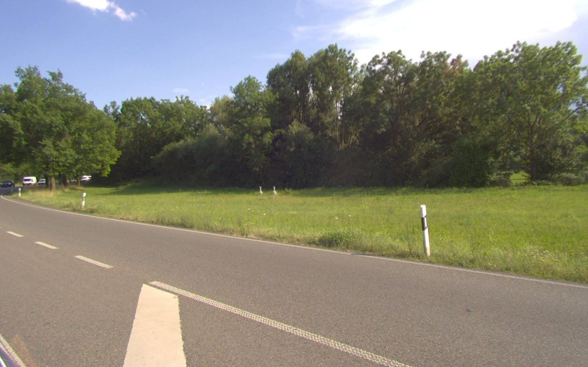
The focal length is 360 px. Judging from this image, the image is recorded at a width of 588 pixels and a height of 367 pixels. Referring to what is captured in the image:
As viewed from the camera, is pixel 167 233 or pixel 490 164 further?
pixel 490 164

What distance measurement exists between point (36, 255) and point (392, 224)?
1100 cm

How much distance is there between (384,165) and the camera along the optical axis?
134ft

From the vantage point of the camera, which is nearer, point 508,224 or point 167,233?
point 167,233

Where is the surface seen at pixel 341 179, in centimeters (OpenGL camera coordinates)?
(565, 49, -4331)

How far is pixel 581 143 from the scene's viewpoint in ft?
113

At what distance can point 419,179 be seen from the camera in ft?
131

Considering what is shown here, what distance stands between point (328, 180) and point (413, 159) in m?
10.6

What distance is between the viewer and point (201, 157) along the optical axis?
190 feet

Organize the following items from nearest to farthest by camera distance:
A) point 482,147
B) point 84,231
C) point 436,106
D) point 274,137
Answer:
1. point 84,231
2. point 482,147
3. point 436,106
4. point 274,137

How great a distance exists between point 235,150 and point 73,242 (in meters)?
45.0

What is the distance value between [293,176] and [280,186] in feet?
7.43

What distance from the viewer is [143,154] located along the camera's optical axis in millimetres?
77030

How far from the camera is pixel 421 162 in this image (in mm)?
40180

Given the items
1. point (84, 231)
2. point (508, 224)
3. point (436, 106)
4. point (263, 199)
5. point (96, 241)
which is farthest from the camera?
point (436, 106)

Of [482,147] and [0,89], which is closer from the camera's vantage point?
[482,147]

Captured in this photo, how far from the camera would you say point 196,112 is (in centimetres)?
7659

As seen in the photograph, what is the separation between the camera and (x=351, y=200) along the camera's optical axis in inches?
1074

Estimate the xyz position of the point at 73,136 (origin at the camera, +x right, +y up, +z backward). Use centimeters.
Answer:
(-2986, 621, -4815)

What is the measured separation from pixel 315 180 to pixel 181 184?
26387 millimetres

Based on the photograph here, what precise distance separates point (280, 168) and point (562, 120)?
30821 millimetres

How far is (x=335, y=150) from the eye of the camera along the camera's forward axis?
45.9 metres

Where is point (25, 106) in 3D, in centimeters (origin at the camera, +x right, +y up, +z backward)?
(-3036, 847, -4005)
